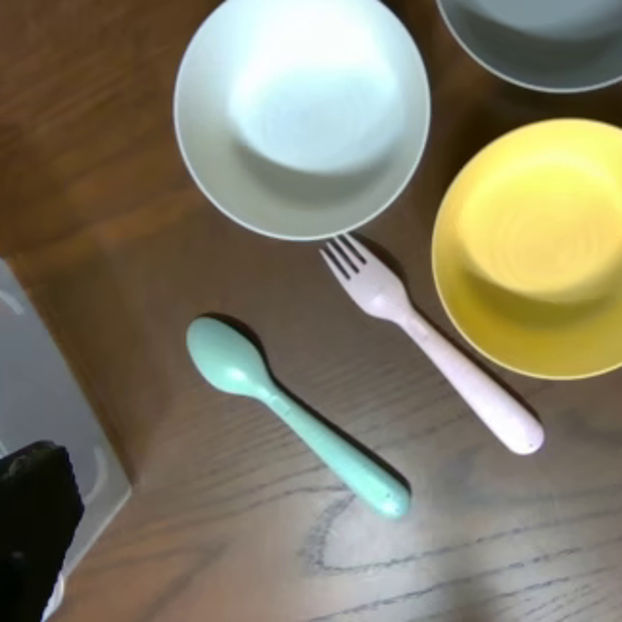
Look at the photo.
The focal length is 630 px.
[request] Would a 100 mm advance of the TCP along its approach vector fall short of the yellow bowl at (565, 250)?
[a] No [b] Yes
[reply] b
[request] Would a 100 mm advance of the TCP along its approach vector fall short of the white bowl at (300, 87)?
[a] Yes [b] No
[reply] a
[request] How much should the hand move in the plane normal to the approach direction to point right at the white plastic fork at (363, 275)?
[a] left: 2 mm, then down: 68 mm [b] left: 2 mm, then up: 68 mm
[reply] a
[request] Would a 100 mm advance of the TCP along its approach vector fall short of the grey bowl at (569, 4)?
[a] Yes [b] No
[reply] a
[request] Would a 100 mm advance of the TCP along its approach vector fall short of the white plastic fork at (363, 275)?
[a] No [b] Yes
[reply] b
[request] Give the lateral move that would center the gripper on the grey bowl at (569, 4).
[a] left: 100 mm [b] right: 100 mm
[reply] b
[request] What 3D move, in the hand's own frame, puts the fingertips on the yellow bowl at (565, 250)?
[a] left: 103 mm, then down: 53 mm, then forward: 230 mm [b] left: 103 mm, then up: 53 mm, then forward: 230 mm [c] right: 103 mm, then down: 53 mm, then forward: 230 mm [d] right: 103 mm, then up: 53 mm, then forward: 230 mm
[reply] c
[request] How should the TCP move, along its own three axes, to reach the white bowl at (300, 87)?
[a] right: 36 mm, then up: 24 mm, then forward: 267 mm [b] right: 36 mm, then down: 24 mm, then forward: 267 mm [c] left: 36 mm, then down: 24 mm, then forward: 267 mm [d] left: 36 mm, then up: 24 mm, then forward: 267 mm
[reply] d
